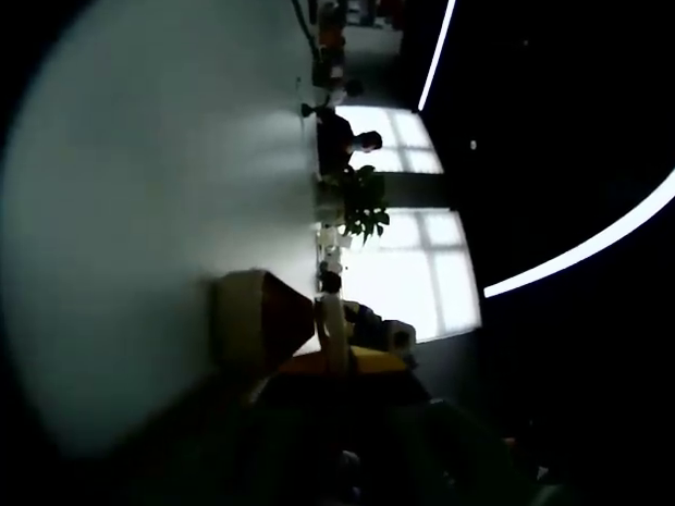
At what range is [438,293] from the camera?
2678 millimetres

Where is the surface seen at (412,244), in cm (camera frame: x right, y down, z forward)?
(95.9, -11.1, 283.2)

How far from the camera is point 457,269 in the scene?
2760mm

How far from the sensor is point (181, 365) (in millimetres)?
110

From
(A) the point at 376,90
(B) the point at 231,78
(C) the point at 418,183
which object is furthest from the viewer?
(A) the point at 376,90

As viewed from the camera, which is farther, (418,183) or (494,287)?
(418,183)

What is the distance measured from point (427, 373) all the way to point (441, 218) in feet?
6.900

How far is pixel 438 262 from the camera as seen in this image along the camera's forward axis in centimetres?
277.9

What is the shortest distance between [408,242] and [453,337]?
1408mm

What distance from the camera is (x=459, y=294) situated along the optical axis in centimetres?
267.6

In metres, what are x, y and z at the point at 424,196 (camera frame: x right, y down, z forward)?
(1.232, -0.806, 3.021)

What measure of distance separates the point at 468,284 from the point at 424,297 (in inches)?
27.88

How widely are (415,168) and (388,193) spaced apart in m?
0.701

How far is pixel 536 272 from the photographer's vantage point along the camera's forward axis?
167.3 cm

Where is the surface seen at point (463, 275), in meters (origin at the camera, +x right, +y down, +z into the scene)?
(1.691, 0.316, 2.736)

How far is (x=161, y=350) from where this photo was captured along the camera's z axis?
0.096 meters

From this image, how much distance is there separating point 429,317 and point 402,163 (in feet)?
7.361

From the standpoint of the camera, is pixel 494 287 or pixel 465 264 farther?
pixel 465 264

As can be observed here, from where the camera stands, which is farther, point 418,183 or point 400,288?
point 418,183

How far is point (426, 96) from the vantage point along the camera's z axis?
3353mm

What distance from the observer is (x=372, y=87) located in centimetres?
386.3

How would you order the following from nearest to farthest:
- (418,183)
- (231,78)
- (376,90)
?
(231,78) < (418,183) < (376,90)

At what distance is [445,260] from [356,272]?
1.215 metres
